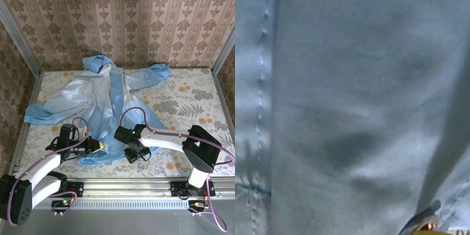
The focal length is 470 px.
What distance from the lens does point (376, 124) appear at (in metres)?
0.077

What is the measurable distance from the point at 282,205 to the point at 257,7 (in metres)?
0.037

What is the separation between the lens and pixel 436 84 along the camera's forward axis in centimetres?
7.6

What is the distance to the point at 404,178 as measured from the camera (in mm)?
86

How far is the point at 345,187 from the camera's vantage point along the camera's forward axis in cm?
8.2

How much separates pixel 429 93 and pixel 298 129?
2.2 centimetres

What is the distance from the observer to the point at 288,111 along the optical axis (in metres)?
0.077

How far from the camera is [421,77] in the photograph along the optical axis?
73 millimetres

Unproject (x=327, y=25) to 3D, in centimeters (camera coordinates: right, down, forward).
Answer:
(-0.4, -1.3, 6.8)

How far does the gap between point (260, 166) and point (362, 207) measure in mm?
21

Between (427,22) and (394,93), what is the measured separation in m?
0.012

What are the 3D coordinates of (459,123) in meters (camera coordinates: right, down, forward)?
(0.018, 0.001, 0.083)

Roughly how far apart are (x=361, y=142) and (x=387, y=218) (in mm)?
19

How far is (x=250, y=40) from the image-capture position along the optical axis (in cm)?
7.4

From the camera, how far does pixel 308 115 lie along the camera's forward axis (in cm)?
7.6

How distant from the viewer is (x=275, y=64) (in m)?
0.074

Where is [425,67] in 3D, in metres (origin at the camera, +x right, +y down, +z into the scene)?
(0.011, -0.008, 0.073)

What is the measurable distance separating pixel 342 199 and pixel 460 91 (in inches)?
1.06
